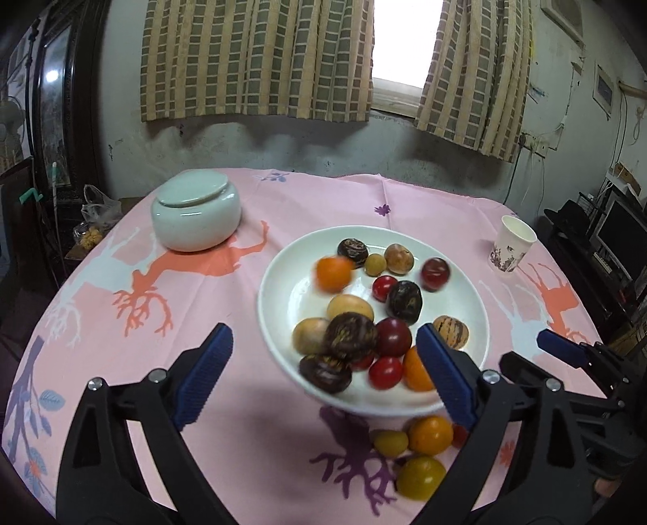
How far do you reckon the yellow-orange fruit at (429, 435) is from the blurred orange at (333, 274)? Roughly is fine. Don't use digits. one hundred eighty-five millimetres
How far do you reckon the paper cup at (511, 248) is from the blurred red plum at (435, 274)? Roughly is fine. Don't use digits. one hundred sixty-two millimetres
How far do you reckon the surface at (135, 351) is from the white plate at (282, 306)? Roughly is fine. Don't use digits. one hundred seventy millimetres
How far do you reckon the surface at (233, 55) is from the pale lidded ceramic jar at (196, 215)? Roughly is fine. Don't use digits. seven hundred ninety-one millimetres
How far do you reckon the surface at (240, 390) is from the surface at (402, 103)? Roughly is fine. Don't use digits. nine hundred eighty-four millimetres
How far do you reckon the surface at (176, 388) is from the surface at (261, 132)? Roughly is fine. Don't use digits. nine hundred seventy-two millimetres
